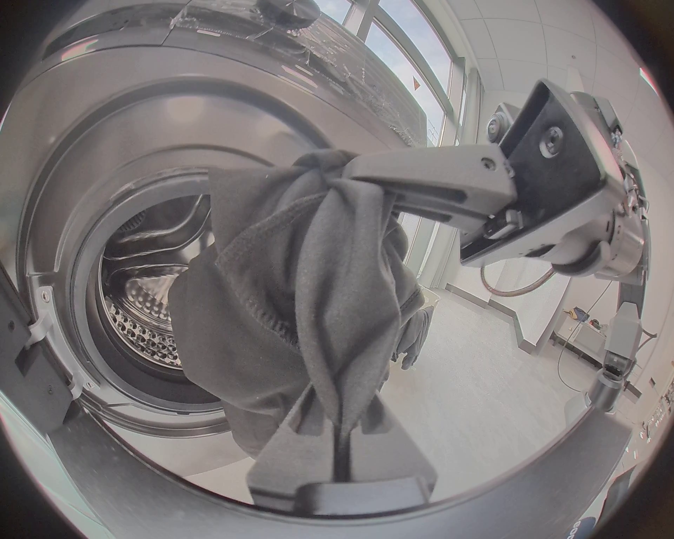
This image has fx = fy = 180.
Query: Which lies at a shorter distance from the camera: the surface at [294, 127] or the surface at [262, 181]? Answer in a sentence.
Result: Comparing the surface at [294, 127] with the surface at [262, 181], the nearer to the camera is the surface at [262, 181].
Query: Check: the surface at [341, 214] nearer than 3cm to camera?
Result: No
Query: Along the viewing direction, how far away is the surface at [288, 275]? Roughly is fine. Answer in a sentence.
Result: The photo places the surface at [288, 275] at a depth of 7cm.
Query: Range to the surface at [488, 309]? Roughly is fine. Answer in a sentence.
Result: Seen from the camera, the surface at [488, 309] lies at a depth of 189cm.
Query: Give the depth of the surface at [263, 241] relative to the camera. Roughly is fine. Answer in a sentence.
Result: The camera is separated from the surface at [263, 241] by 7cm.
